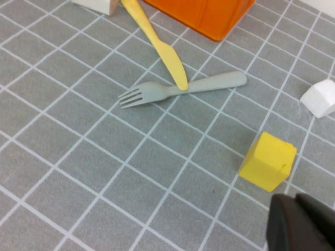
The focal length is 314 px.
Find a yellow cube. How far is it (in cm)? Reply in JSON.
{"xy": [268, 161], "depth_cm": 28.3}
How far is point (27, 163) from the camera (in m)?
0.279
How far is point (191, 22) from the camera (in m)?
0.411
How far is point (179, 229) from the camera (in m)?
0.270
